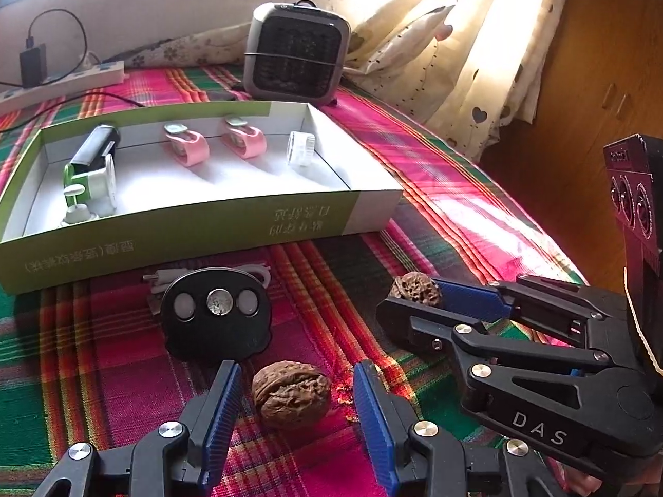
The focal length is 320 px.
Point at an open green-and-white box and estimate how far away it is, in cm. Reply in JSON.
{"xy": [194, 232], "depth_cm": 14.5}
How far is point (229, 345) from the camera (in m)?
0.122
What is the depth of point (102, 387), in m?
0.108
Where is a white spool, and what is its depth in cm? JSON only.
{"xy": [301, 148], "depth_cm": 22.3}
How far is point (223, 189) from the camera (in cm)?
20.2
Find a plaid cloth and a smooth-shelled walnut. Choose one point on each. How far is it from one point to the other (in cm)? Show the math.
Plaid cloth: pixel (40, 391), depth ≈ 9.8 cm
Smooth-shelled walnut: pixel (291, 394), depth ≈ 10.4 cm
Offset across the image ≈ 10.9 cm
Depth offset = 10.4 - 9.8 = 0.6 cm
Distance = sqrt(offset across the image^2 + depth offset^2) = sqrt(10.9^2 + 0.6^2) = 10.9 cm
